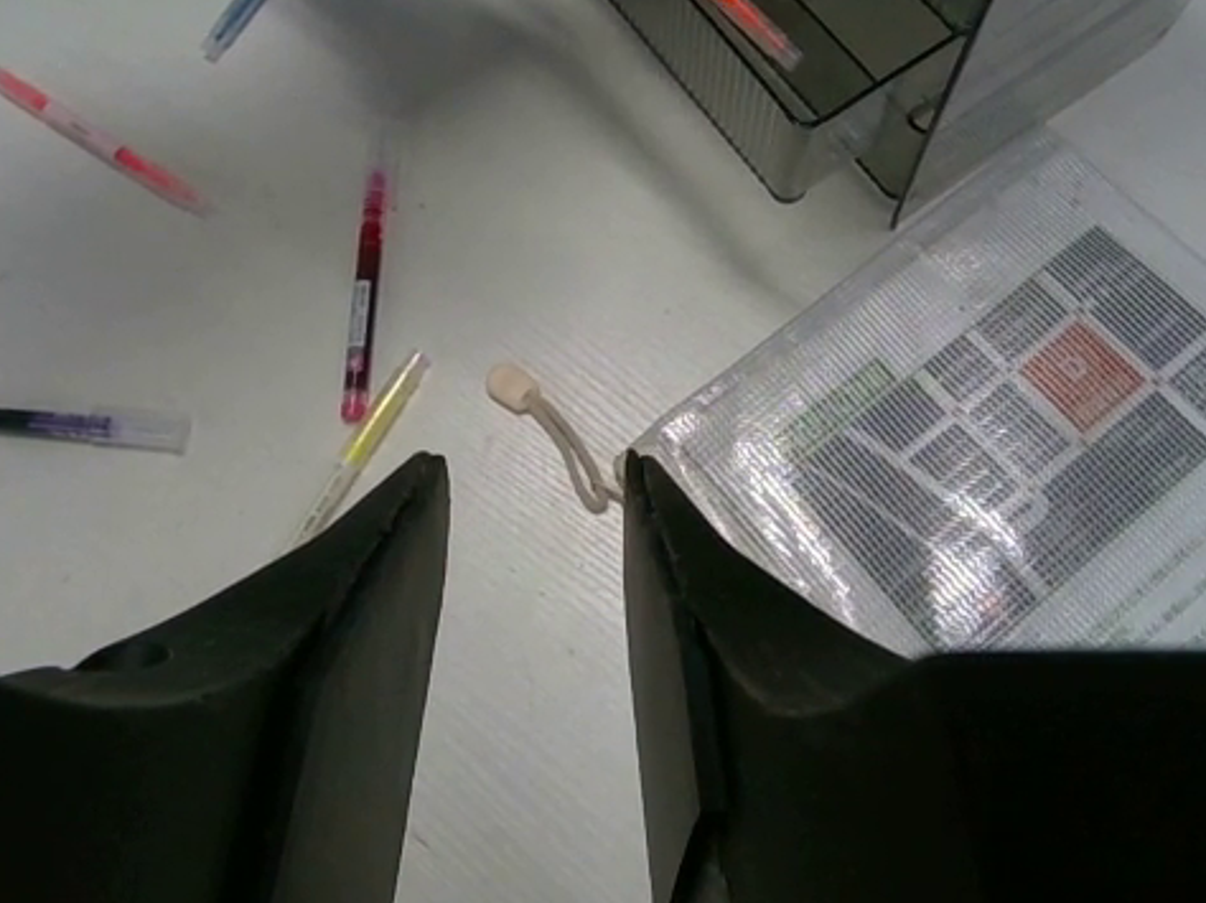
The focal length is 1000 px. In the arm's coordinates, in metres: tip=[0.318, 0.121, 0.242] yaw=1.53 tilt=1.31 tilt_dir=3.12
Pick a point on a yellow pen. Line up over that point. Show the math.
Yellow pen: pixel (398, 392)
Spot straight below the gripper: (603, 676)
Gap right in the picture ≈ -0.082 m
Gap up in the picture ≈ 0.108 m
Picture right, in the arm's axes = (cos(yaw), sin(yaw)) = (cos(1.53), sin(1.53)) = (0.041, 0.999)
Picture up, in the arm's axes = (-sin(yaw), cos(yaw)) = (-0.999, 0.041)
Move = gap right × picture right + gap up × picture up = -0.082 × (0.041, 0.999) + 0.108 × (-0.999, 0.041) = (-0.111, -0.077) m
Goal = tip + move = (0.318, 0.121) + (-0.111, -0.077) = (0.207, 0.044) m
Length of the move = √((-0.111)² + (-0.077)²) = 0.135 m
Already lined up (within 0.02 m)? 0.135 ≥ 0.02, so no
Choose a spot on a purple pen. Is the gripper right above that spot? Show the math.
Purple pen: pixel (108, 428)
Spot straight below the gripper: (603, 676)
Gap right in the picture ≈ -0.201 m
Gap up in the picture ≈ 0.095 m
Picture right, in the arm's axes = (cos(yaw), sin(yaw)) = (cos(1.53), sin(1.53)) = (0.041, 0.999)
Picture up, in the arm's axes = (-sin(yaw), cos(yaw)) = (-0.999, 0.041)
Move = gap right × picture right + gap up × picture up = -0.201 × (0.041, 0.999) + 0.095 × (-0.999, 0.041) = (-0.103, -0.197) m
Goal = tip + move = (0.318, 0.121) + (-0.103, -0.197) = (0.215, -0.076) m
Length of the move = √((-0.103)² + (-0.197)²) = 0.222 m
Lined up (within 0.02 m)? 0.222 ≥ 0.02, so no
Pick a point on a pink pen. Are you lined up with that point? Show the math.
Pink pen: pixel (34, 100)
Spot straight below the gripper: (603, 676)
Gap right in the picture ≈ -0.271 m
Gap up in the picture ≈ 0.261 m
Picture right, in the arm's axes = (cos(yaw), sin(yaw)) = (cos(1.53), sin(1.53)) = (0.041, 0.999)
Picture up, in the arm's axes = (-sin(yaw), cos(yaw)) = (-0.999, 0.041)
Move = gap right × picture right + gap up × picture up = -0.271 × (0.041, 0.999) + 0.261 × (-0.999, 0.041) = (-0.272, -0.260) m
Goal = tip + move = (0.318, 0.121) + (-0.272, -0.260) = (0.046, -0.139) m
Length of the move = √((-0.272)² + (-0.260)²) = 0.376 m
Lined up (within 0.02 m)? 0.376 ≥ 0.02, so no
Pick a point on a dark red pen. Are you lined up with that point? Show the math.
Dark red pen: pixel (375, 212)
Spot straight below the gripper: (603, 676)
Gap right in the picture ≈ -0.099 m
Gap up in the picture ≈ 0.192 m
Picture right, in the arm's axes = (cos(yaw), sin(yaw)) = (cos(1.53), sin(1.53)) = (0.041, 0.999)
Picture up, in the arm's axes = (-sin(yaw), cos(yaw)) = (-0.999, 0.041)
Move = gap right × picture right + gap up × picture up = -0.099 × (0.041, 0.999) + 0.192 × (-0.999, 0.041) = (-0.196, -0.091) m
Goal = tip + move = (0.318, 0.121) + (-0.196, -0.091) = (0.122, 0.030) m
Length of the move = √((-0.196)² + (-0.091)²) = 0.216 m
Lined up (within 0.02 m)? 0.216 ≥ 0.02, so no
